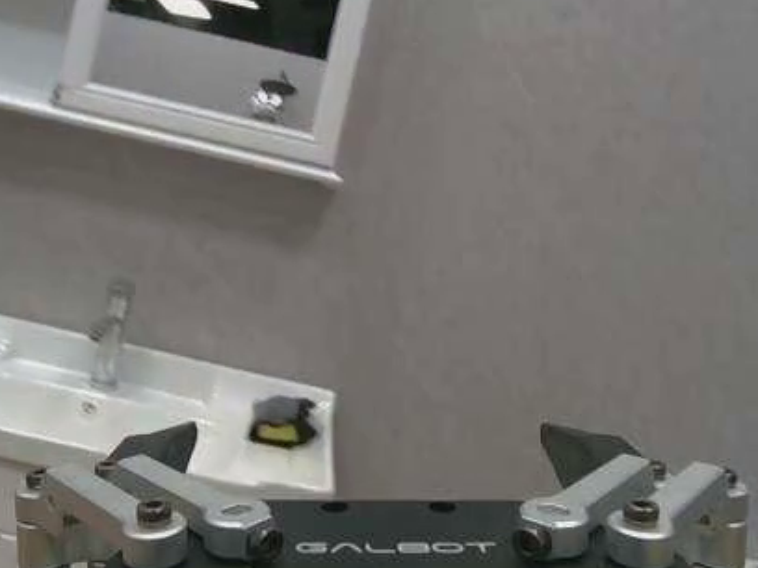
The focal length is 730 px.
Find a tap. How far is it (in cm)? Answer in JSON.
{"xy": [106, 331], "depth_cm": 123.8}
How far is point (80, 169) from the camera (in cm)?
130.7
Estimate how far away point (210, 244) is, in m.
1.316
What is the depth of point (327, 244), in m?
1.319
